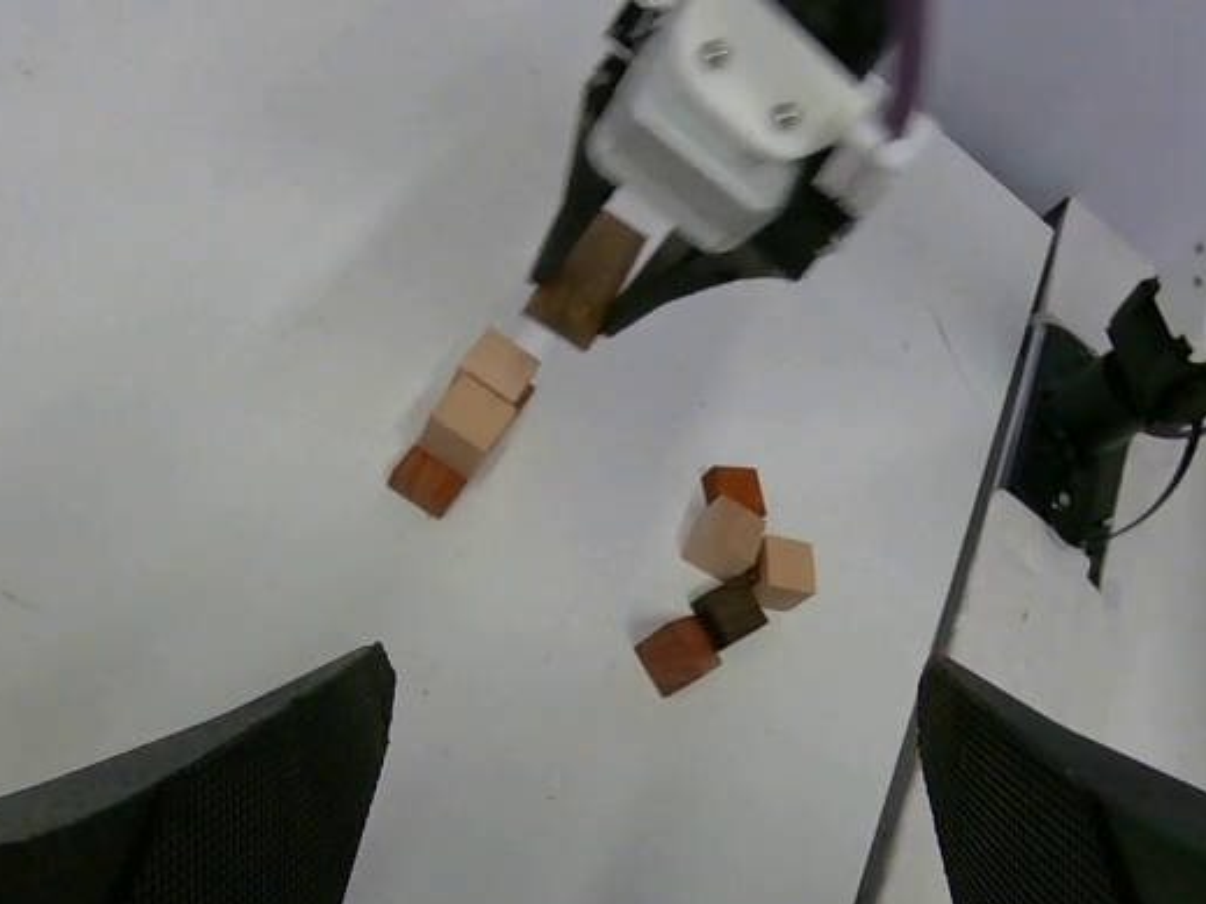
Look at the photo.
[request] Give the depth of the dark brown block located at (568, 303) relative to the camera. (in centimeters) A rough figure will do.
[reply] 35 cm
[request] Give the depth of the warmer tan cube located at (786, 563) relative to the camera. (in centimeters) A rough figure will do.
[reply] 48 cm
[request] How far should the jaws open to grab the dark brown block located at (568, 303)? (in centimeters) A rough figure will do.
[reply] 2 cm
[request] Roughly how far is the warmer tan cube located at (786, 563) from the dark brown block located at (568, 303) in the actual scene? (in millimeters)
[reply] 194 mm
